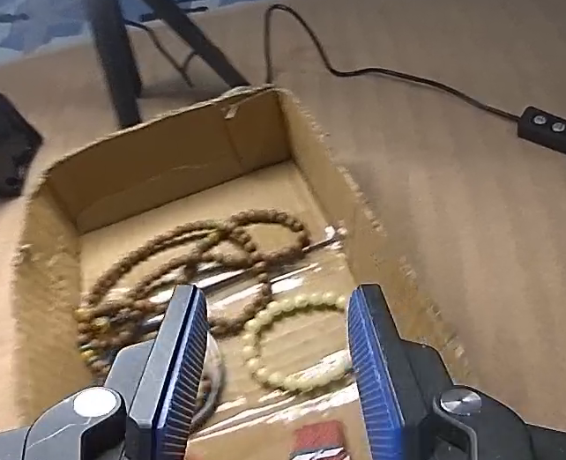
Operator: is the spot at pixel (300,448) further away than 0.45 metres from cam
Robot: no
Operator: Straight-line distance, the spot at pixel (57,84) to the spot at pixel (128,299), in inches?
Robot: 11.3 inches
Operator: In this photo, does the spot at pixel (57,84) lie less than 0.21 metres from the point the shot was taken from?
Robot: no
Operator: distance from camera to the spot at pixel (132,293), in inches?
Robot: 11.8 inches
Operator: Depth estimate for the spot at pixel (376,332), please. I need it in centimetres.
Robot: 10.7 centimetres
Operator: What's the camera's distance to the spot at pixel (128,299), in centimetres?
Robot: 29.7 centimetres
